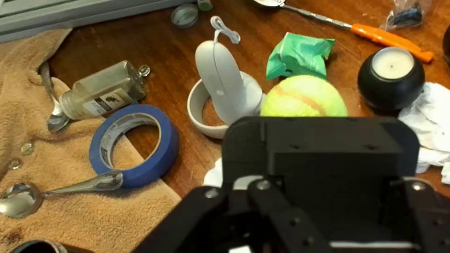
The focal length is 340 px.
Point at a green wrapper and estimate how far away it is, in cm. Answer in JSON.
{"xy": [299, 55], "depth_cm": 39.7}
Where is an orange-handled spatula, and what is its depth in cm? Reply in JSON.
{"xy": [390, 39], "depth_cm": 40.9}
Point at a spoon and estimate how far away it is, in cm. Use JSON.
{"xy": [19, 201], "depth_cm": 42.3}
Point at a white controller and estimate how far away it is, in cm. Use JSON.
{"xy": [227, 90], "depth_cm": 34.7}
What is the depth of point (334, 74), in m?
0.421
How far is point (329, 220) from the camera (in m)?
0.140
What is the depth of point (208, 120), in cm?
42.8
